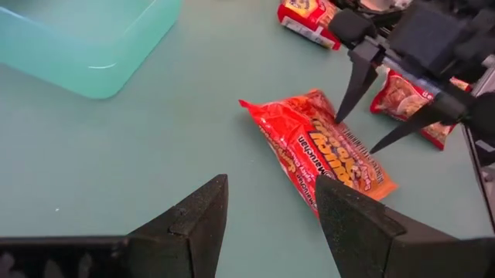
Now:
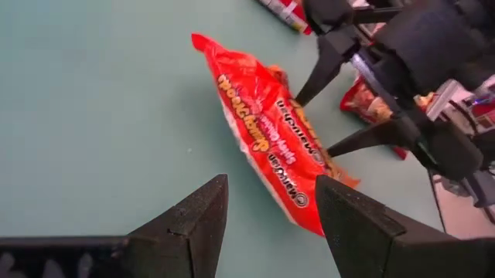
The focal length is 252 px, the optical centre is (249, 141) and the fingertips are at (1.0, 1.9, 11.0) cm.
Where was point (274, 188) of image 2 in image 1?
[304, 196]
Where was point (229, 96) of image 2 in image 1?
[266, 136]
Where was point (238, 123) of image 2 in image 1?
[276, 151]
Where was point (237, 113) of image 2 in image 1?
[274, 146]
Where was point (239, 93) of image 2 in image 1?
[270, 135]
